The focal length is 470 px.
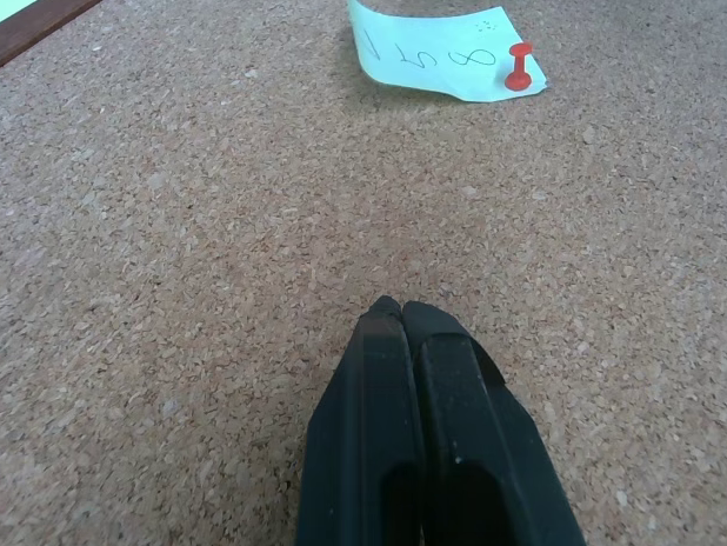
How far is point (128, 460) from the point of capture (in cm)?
8.9

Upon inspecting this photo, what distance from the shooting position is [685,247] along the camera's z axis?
0.12 meters

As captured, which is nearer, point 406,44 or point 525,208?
point 525,208

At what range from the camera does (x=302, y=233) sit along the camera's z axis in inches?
4.69

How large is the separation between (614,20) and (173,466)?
0.21 metres

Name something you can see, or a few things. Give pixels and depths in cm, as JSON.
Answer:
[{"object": "red-headed pushpin", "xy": [519, 66], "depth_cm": 14.9}]

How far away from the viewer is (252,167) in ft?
0.43

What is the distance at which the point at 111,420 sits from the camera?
0.304ft

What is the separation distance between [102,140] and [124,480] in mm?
99

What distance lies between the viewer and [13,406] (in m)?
0.09

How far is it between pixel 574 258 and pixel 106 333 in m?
0.11

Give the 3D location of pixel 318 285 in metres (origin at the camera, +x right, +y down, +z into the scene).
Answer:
(-0.011, 0.003, 0.111)

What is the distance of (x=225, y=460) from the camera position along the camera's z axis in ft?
0.29

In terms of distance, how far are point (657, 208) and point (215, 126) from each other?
0.13m

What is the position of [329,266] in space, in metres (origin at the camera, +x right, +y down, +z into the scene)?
(-0.008, -0.002, 0.114)

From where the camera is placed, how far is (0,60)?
15.7 cm

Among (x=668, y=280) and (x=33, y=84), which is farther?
(x=33, y=84)
